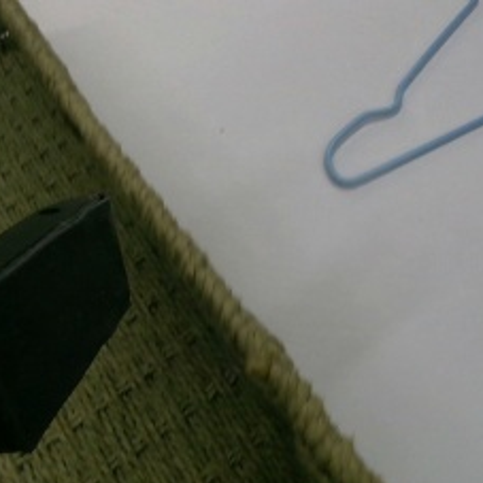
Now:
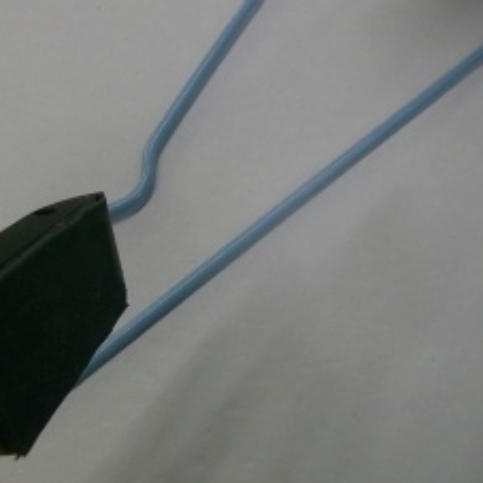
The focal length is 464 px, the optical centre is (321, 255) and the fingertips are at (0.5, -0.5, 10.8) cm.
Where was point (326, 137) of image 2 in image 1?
out of view
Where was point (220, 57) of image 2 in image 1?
[438, 48]
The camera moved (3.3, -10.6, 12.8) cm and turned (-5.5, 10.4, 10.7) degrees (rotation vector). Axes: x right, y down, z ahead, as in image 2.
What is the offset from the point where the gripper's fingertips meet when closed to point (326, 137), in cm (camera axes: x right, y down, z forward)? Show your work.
In image 1: out of view, so can't triangulate
Depth ≈ 17.6 cm
Right of the camera = (x − centre x) × depth ÷ focal length = (326 − 321) × 17.6 ÷ 464 = 0.2 cm
Down from the camera = (y − centre y) × depth ÷ focal length = (137 − 255) × 17.6 ÷ 464 = -4.5 cm
From the fingertips = (right, down, depth) − fingertips = (0.2, -4.5, 17.6) − (0.5, -0.5, 10.8) = (-0.3, -4.0, 6.8) cm
Is that point where the fingertips would close? no
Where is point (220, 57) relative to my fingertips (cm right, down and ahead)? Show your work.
In image 1: (438, 48)
Lens distortion: small
Without the rotation = (438, 48) rotated by (5.5, -10.4, -10.7) degrees = (310, -14)
Parallax in x = 310 − 220 = 90 px
Pixels from centre = 310 − 321 = -11 px
Depth = (focal length × move right − pixels from centre × move ahead) ÷ parallax = (464 × 3.3 − (-11) × 12.8) ÷ 90 = (1531.2 − (-140.8)) ÷ 90 = 1672 ÷ 90 = 18.6 cm
Right of the camera = (x − centre x) × depth ÷ focal length = (220 − 321) × 18.6 ÷ 464 = -4.0 cm
Down from the camera = (y − centre y) × depth ÷ focal length = (57 − 255) × 18.6 ÷ 464 = -7.9 cm
From the fingertips = (right, down, depth) − fingertips = (-4.0, -7.9, 18.6) − (0.5, -0.5, 10.8) = (-4.5, -7.4, 7.8) cm
Is that point where the fingertips would close? no
